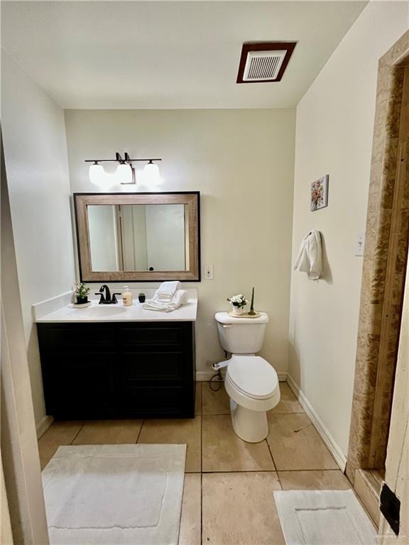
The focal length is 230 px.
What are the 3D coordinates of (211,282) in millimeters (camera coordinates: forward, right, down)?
(2254, 72, 92)

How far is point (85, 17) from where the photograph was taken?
122cm

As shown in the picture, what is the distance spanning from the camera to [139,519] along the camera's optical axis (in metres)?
1.19

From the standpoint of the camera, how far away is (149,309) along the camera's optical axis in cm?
194

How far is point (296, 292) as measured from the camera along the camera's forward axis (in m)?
2.14

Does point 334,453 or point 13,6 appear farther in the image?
point 334,453

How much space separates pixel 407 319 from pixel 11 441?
761mm

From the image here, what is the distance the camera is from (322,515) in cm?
119

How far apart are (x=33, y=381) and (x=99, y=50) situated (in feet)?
7.39

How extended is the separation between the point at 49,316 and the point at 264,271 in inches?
72.9

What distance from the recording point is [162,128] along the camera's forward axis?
6.84ft

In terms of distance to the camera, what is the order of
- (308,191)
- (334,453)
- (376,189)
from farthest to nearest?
(308,191)
(334,453)
(376,189)

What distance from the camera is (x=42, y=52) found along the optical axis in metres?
1.43

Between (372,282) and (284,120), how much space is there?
5.50 feet

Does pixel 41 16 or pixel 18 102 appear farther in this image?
pixel 18 102

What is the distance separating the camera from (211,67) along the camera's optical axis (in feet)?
5.17

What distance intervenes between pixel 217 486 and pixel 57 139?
2.76 m

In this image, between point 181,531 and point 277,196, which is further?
point 277,196

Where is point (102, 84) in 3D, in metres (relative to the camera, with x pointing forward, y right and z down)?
(1.74, -0.76, -1.39)

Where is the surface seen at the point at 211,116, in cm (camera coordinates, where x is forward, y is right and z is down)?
(208, 6, -139)

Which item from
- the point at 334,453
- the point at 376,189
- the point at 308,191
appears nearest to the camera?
the point at 376,189

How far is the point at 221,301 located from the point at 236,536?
1.52 meters

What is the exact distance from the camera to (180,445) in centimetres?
163
